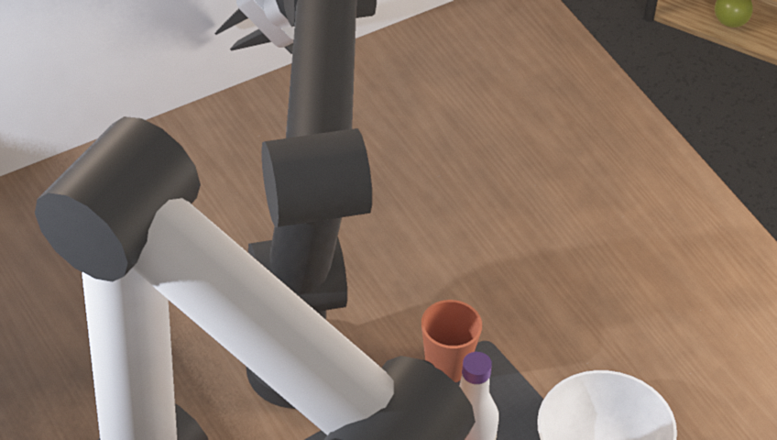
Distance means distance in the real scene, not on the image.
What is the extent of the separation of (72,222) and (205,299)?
13.5cm

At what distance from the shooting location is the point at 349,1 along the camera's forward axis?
2425mm

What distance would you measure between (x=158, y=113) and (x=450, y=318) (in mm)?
513

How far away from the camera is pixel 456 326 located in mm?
2554

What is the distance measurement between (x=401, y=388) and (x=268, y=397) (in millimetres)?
553

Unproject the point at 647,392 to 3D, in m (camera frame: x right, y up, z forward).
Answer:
(0.296, -0.198, 2.517)

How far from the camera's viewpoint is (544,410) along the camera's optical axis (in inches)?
98.21

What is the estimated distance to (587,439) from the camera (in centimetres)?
250.8

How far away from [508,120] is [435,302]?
31.6 cm

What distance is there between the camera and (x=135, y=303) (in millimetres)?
2025

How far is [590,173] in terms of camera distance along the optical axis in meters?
2.777

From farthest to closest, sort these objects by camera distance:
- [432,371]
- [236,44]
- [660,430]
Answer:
[236,44] > [660,430] > [432,371]

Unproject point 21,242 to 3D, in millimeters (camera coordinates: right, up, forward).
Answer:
(-444, -27, 2663)

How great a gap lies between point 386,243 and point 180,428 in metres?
0.506

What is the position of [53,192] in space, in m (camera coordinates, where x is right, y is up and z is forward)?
(-0.292, 0.024, 1.915)

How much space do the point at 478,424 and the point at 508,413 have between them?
0.667ft

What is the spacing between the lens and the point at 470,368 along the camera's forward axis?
2.283 meters

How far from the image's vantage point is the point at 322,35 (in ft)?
7.682

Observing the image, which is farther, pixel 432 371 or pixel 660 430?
pixel 660 430

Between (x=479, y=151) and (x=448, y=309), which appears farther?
(x=479, y=151)

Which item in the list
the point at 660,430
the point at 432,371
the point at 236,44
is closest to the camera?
the point at 432,371

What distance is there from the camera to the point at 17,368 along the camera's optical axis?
2.542 meters
